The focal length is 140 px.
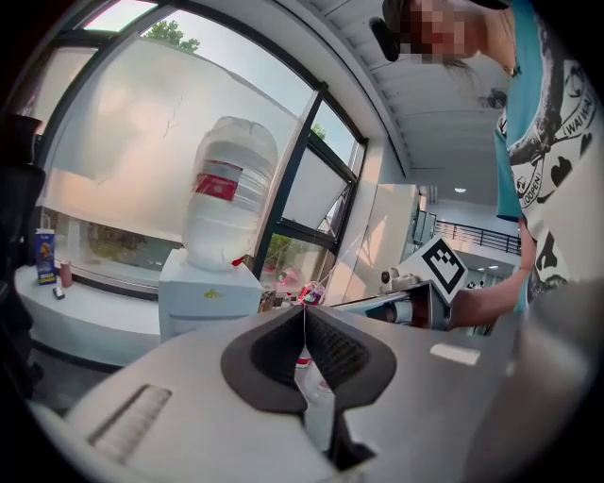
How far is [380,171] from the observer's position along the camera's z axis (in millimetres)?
1432

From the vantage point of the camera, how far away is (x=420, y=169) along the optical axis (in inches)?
80.45

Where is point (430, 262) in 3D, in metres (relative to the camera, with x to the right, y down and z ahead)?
(0.136, 0.025, 0.122)

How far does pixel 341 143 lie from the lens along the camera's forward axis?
149.2 centimetres

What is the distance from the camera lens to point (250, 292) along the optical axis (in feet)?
1.33

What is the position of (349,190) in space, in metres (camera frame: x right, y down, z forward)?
(0.545, -0.589, 1.604)

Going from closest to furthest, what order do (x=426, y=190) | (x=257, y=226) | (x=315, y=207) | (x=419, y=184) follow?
1. (x=257, y=226)
2. (x=315, y=207)
3. (x=419, y=184)
4. (x=426, y=190)

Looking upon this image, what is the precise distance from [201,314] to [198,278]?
0.10 metres

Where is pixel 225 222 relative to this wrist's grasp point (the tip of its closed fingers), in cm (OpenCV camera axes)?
(-21.9, -10.0, 24.3)

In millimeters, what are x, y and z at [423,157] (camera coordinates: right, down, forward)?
(1958, -1356, 1737)

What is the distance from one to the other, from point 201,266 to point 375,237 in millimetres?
1412

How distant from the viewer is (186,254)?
1.340 ft

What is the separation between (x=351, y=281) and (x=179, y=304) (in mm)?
1423

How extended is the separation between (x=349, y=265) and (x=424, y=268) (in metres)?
1.41

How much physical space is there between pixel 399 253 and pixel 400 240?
0.399ft

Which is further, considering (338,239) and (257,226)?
(338,239)

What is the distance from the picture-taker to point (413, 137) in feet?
4.84

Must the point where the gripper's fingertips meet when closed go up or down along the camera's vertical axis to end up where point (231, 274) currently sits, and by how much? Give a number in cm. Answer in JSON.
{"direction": "down", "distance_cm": 6.0}

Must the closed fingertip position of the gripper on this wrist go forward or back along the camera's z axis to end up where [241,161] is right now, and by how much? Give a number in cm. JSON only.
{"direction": "forward", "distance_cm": 23.3}

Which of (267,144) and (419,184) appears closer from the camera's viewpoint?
(267,144)

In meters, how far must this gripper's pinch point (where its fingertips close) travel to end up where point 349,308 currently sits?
0.04

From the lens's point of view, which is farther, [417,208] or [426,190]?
[426,190]

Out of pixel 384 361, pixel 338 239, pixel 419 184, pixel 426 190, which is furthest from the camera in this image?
pixel 426 190

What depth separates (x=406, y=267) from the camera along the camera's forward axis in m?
0.16

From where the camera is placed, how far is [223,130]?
30.7 cm

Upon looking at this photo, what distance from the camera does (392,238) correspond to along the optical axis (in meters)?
1.22

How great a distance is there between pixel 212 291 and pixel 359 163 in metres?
1.93
